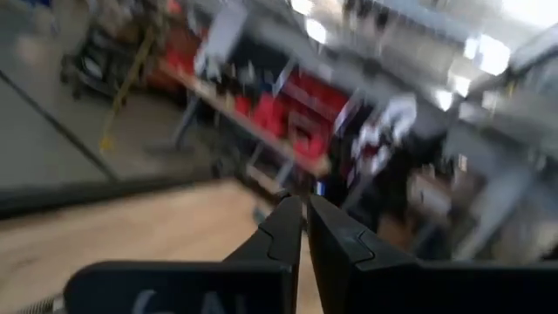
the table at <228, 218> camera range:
0.62 m
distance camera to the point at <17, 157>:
1.78 m
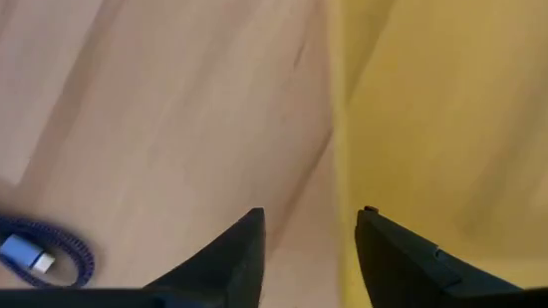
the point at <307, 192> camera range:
0.15 m
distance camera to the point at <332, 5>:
0.15 m
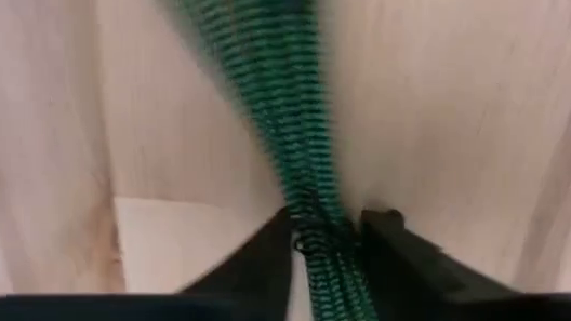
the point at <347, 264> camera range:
0.10 m
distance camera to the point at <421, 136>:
0.10 m
